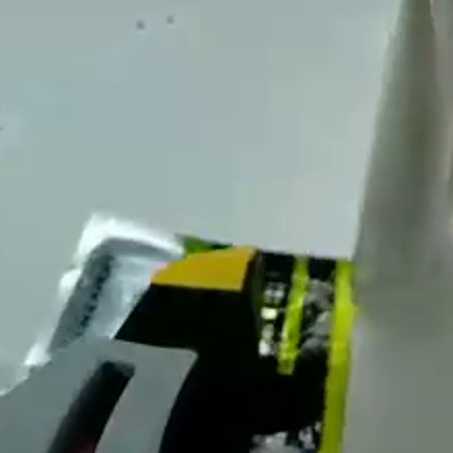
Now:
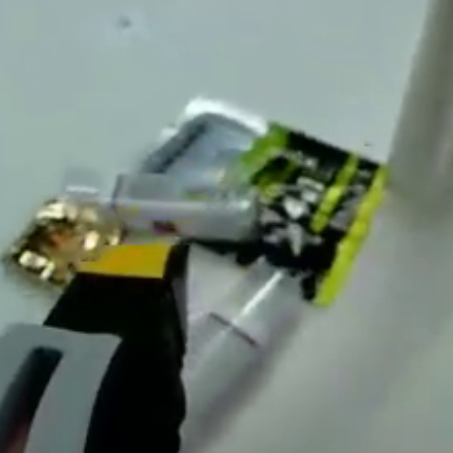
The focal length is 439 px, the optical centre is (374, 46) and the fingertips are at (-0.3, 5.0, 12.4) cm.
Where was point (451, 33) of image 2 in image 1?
[420, 90]
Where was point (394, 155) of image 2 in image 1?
[361, 242]
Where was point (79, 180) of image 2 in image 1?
out of view
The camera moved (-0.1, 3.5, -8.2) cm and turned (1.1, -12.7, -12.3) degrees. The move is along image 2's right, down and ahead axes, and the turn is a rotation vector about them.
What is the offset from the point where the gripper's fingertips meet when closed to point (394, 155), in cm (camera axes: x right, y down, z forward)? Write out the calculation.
Same point in image 1: (361, 242)
Lens distortion: too large to triangulate
Depth by eye: about 23.9 cm
Right of the camera: about 1.1 cm
Down from the camera: about 6.1 cm
From the fingertips = (right, down, depth) - fingertips = (1.1, 6.1, 23.9) - (-0.3, 5.0, 12.4) = (1.4, 1.1, 11.5) cm
Between the fingers? no
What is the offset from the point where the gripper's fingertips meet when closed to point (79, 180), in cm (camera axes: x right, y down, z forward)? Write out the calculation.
Same point in image 1: out of view, so can't triangulate
Depth by eye: about 20.8 cm
Right of the camera: about -17.5 cm
Down from the camera: about 7.9 cm
From the fingertips = (right, down, depth) - fingertips = (-17.5, 7.9, 20.8) - (-0.3, 5.0, 12.4) = (-17.2, 2.9, 8.4) cm
Between the fingers? no
